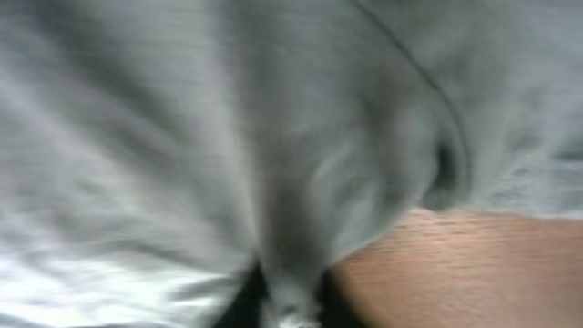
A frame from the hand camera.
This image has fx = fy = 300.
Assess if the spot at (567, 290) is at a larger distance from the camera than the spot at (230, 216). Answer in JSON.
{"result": true}
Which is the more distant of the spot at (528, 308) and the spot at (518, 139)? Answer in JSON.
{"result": "spot at (528, 308)"}
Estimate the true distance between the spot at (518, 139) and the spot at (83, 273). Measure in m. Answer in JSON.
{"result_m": 0.138}
